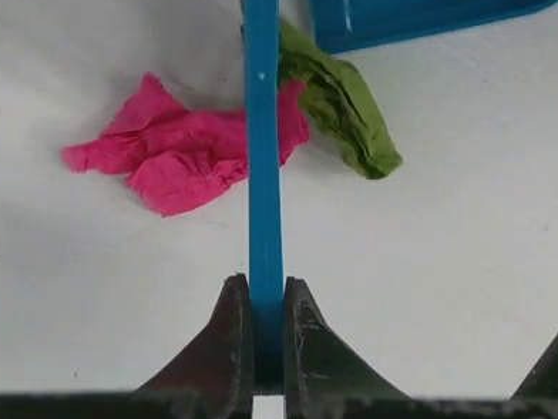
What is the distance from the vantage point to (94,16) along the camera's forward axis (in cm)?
23.7

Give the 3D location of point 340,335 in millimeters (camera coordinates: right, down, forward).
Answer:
(32, 66, 289)

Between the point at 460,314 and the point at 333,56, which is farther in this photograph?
the point at 460,314

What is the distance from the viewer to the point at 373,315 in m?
0.288

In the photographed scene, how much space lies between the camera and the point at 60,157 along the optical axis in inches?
9.86

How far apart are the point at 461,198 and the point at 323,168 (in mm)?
72

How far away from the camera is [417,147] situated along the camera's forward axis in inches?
10.54

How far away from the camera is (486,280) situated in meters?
0.291

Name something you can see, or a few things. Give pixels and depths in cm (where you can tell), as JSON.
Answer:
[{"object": "scraps", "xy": [182, 151], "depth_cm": 25.1}, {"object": "sweeper", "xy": [262, 80]}]

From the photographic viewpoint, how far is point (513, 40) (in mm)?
260

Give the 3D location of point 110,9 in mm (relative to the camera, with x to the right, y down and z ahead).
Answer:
(-72, -85, 237)

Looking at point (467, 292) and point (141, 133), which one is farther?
point (467, 292)

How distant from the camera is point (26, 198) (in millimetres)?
253

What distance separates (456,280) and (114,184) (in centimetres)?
17.8

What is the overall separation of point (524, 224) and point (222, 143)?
0.525 feet

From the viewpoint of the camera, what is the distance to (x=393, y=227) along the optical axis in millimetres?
277

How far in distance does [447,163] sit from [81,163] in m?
0.173

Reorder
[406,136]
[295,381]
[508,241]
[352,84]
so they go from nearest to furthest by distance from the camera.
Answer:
[295,381], [352,84], [406,136], [508,241]
